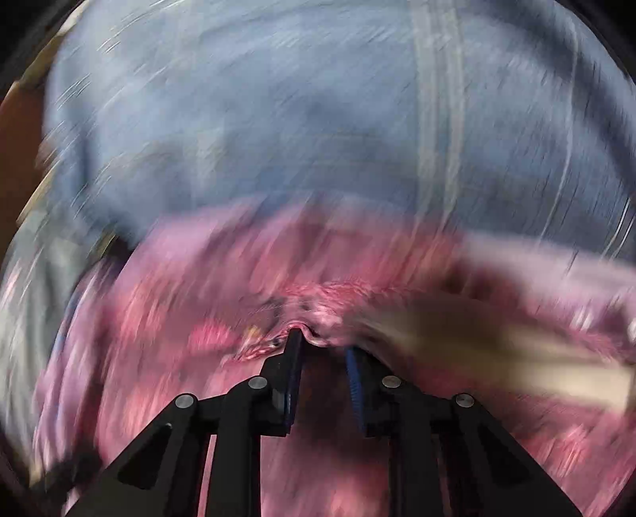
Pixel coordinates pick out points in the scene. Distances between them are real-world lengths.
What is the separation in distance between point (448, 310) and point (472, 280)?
0.024 meters

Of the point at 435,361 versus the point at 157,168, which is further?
the point at 157,168

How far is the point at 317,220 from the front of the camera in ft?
0.428

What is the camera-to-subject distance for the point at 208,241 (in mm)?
145

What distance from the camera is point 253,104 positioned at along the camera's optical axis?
10.7 cm

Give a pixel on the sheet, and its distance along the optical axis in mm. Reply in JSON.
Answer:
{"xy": [278, 119], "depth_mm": 110}

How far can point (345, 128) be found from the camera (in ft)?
0.343

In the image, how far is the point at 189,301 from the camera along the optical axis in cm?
14.3

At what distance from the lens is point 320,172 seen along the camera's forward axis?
0.400 feet

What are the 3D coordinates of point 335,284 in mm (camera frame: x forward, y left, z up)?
(124, -6, -6)

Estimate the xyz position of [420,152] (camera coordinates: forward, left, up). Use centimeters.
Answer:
(10.0, -4.7, 5.7)

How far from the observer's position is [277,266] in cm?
13.3

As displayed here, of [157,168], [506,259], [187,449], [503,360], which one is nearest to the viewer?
[187,449]

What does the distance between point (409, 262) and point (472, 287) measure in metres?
0.038

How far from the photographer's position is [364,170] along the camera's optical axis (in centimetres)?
11.5

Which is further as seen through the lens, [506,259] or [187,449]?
[506,259]

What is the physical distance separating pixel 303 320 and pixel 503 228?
11.9cm

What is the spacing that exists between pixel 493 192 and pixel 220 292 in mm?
164

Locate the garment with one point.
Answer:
(179, 318)
